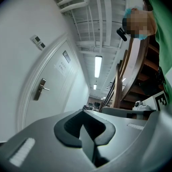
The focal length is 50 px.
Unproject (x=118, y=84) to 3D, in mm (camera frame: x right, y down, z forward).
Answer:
(790, -35, 1130)

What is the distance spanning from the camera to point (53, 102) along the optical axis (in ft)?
2.813

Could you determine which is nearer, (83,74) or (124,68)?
(124,68)

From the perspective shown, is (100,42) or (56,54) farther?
(100,42)

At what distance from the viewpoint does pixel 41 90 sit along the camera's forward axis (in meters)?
0.577

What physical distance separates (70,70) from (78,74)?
1.527 feet

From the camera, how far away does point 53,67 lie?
69.4 centimetres

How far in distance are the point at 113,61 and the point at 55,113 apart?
2278 mm

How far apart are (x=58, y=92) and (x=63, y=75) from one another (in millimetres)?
386

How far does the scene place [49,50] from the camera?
50.2 centimetres

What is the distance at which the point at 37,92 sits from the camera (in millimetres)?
514

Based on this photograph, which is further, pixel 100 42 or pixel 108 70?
pixel 108 70

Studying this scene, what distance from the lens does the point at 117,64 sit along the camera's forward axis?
1.336 metres

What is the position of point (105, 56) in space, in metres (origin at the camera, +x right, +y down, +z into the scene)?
(0.635, -0.943, 1.453)

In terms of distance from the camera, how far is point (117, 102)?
98.7 cm

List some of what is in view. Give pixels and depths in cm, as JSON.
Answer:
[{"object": "handle plate", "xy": [40, 89], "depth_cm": 54.3}]

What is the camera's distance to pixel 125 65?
924 mm

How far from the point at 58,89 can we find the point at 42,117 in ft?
2.016
